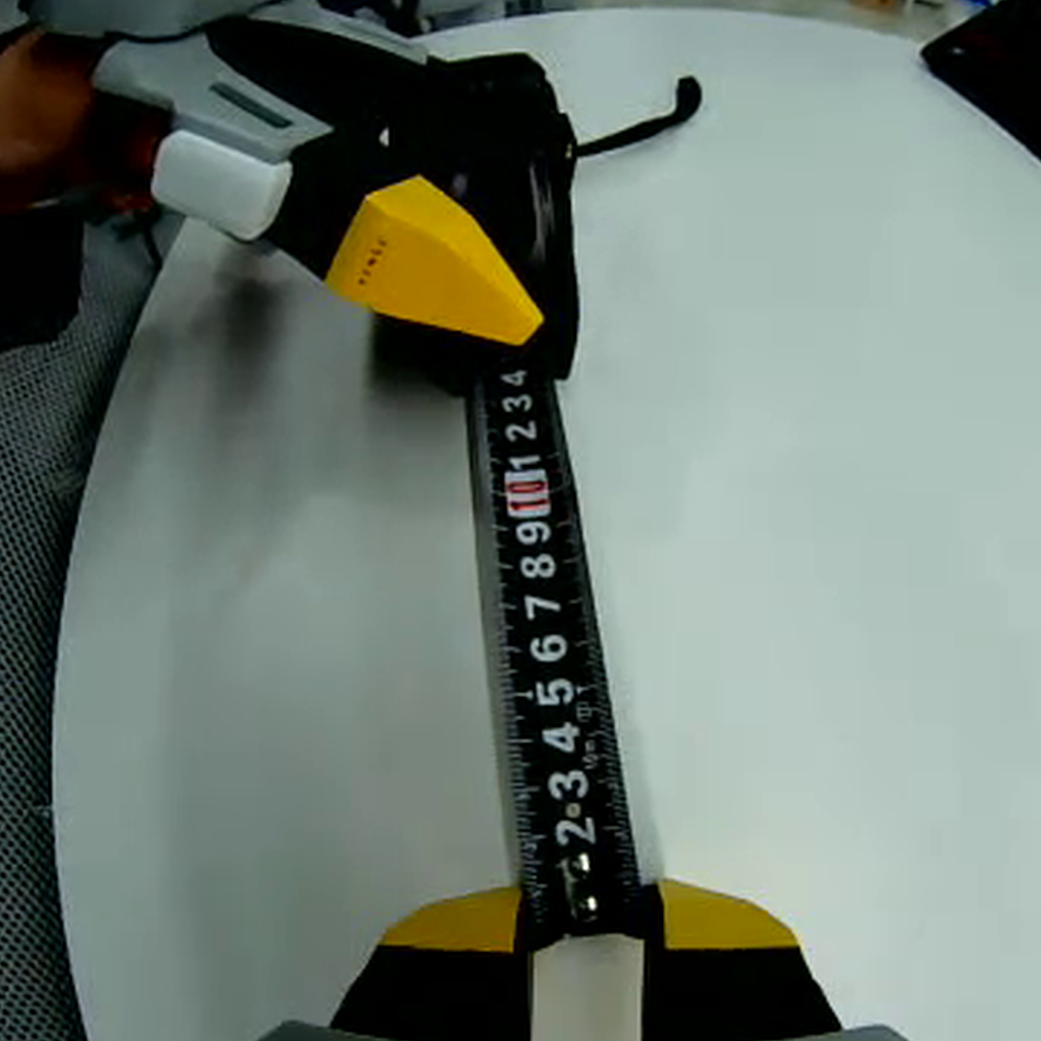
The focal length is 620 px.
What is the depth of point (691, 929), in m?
0.086
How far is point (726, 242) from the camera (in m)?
0.191
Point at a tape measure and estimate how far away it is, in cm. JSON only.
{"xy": [578, 874], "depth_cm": 10.6}
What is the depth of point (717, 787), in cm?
13.1
